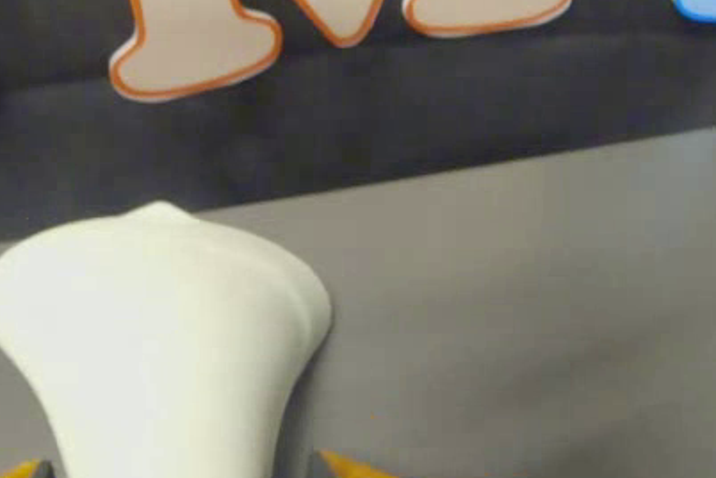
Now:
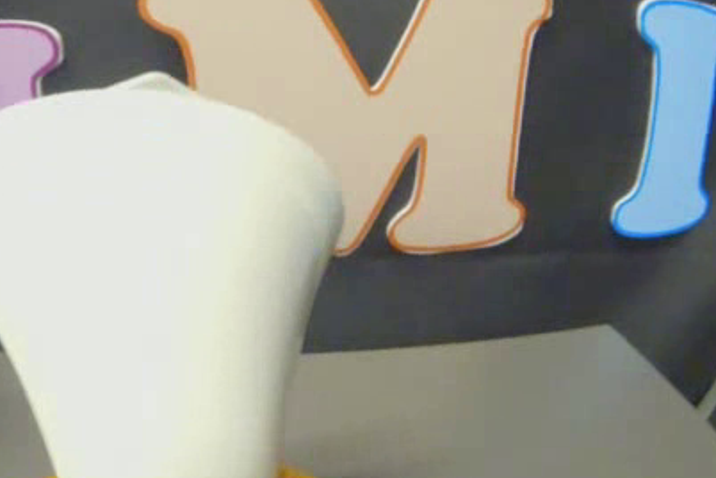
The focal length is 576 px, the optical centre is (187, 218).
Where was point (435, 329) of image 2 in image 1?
[477, 136]
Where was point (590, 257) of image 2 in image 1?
[654, 40]
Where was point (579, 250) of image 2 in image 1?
[642, 31]
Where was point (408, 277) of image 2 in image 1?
[442, 65]
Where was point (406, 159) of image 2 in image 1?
out of view
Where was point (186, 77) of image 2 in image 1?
out of view
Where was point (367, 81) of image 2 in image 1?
out of view
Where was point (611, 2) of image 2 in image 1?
out of view
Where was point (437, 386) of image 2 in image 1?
[509, 227]
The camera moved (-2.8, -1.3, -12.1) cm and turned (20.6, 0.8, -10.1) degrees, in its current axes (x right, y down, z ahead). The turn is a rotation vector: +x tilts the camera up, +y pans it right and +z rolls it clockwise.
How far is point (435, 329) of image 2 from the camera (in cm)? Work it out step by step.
Match in image 1: (477, 136)
Lens distortion: too large to triangulate
Estimated depth ≈ 52.6 cm
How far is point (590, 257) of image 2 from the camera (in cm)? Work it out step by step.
Match in image 1: (654, 40)
Lens distortion: too large to triangulate
Estimated depth ≈ 48.4 cm
